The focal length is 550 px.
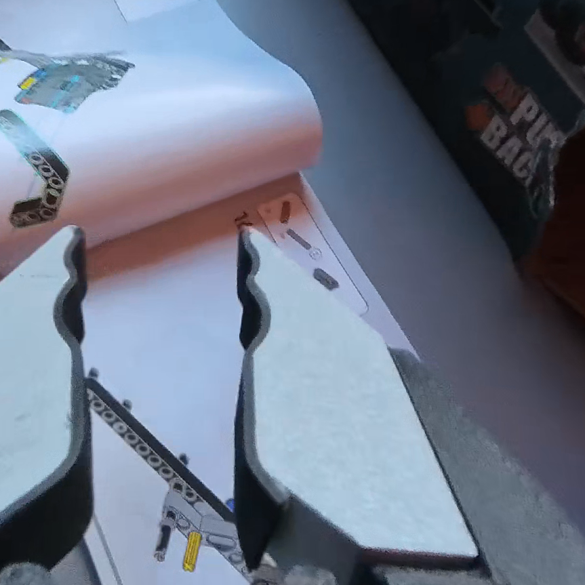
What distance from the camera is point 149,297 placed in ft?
0.630

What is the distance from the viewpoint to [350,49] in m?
0.256

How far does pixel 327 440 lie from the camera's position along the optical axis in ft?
0.263

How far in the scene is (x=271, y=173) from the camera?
7.99 inches

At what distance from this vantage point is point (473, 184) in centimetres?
23.6

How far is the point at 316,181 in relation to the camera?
0.743ft

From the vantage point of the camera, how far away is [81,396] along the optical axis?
0.080 metres

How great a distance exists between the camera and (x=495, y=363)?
21.2 cm

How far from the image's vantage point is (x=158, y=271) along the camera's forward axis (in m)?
0.196
